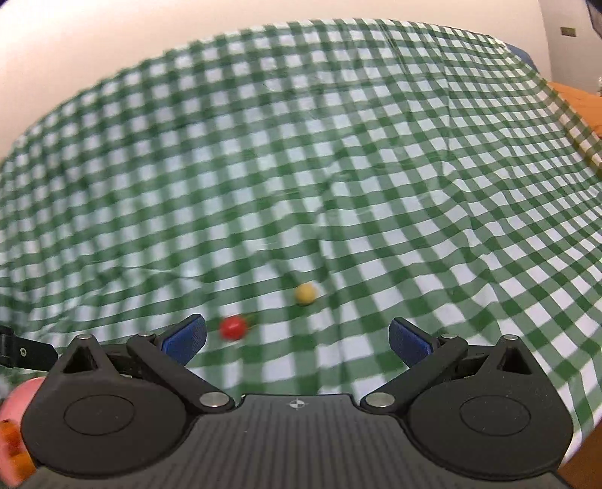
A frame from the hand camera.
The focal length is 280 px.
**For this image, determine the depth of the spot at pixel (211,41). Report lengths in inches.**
18.9 in

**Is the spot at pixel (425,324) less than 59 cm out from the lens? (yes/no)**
yes

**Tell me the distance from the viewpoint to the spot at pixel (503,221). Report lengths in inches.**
15.4 in

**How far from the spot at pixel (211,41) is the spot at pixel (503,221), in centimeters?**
69.8 cm

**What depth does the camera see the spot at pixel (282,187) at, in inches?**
20.2 in

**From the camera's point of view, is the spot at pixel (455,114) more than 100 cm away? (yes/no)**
no

